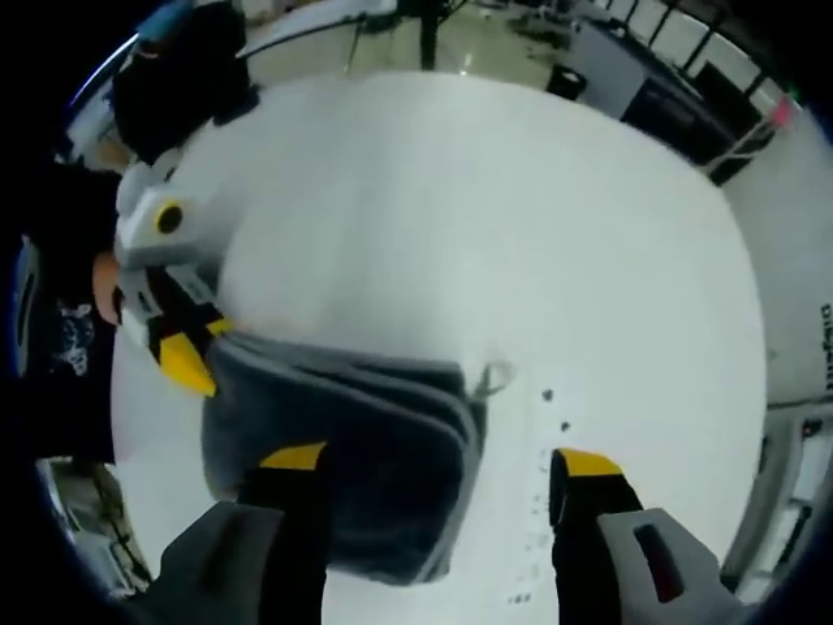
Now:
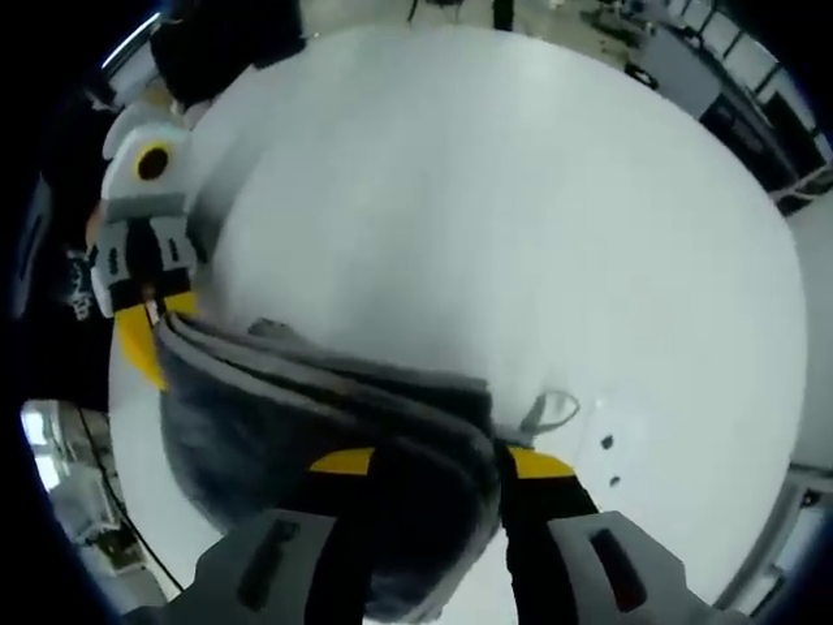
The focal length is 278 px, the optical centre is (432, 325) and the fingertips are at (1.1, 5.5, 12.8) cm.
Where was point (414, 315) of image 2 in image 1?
[384, 315]
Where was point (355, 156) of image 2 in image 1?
[322, 199]
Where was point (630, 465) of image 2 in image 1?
[580, 415]
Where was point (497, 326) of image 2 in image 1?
[446, 315]
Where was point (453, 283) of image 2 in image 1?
[409, 287]
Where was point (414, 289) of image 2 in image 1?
[381, 295]
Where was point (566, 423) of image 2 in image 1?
[512, 385]
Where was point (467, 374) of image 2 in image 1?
[439, 357]
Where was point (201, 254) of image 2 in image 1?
[212, 292]
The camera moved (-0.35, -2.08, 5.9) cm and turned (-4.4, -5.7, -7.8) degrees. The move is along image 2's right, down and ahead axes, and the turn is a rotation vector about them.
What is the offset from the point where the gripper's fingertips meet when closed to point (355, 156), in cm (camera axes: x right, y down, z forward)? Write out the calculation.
Same point in image 1: (322, 199)
Lens distortion: too large to triangulate
Depth: about 18.2 cm
Right of the camera: about -6.0 cm
Down from the camera: about -13.2 cm
From the fingertips = (right, down, depth) - fingertips = (-6.0, -13.2, 18.2) - (1.1, 5.5, 12.8) = (-7.1, -18.7, 5.4) cm
Would closing now pinch that exact spot? no
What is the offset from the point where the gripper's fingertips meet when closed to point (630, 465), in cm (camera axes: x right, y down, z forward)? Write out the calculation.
Same point in image 1: (580, 415)
Lens distortion: too large to triangulate
Depth: about 14.4 cm
Right of the camera: about 14.4 cm
Down from the camera: about 10.2 cm
From the fingertips = (right, down, depth) - fingertips = (14.4, 10.2, 14.4) - (1.1, 5.5, 12.8) = (13.3, 4.7, 1.6) cm
Would closing now pinch that exact spot? no
